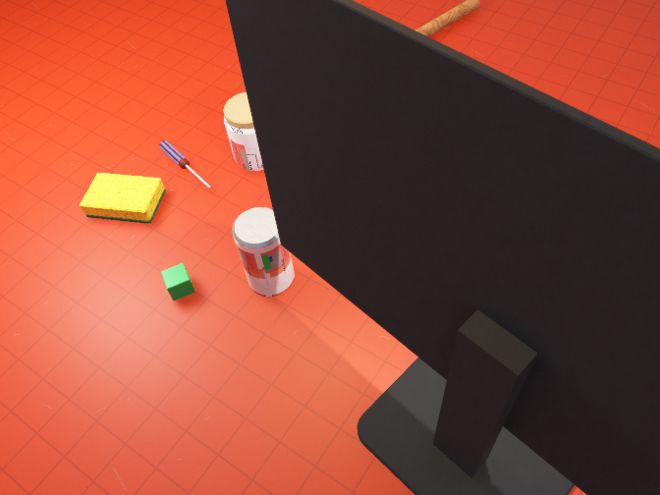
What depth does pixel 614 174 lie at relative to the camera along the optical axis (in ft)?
0.95

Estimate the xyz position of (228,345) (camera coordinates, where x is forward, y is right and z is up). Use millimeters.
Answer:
(775, -135, -129)

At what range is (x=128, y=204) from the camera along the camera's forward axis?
0.90 meters

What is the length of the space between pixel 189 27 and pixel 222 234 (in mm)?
573

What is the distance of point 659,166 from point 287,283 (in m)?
0.58

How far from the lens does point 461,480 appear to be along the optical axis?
644mm

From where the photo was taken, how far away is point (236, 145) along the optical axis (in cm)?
92.1

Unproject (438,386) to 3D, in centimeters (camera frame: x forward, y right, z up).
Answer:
(71.1, 13.1, -16.8)

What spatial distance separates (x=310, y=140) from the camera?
19.61 inches

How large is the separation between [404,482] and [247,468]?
18.0 cm

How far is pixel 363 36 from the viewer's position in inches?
14.36

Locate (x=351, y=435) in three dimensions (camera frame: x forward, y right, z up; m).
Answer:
(0.692, 0.025, -0.222)

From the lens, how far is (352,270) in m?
0.60

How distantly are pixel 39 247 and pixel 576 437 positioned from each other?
786mm

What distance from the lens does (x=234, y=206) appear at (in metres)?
0.92

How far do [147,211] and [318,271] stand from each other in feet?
1.16

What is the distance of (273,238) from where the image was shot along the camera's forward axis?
72.3cm

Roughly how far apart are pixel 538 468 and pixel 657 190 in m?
0.46
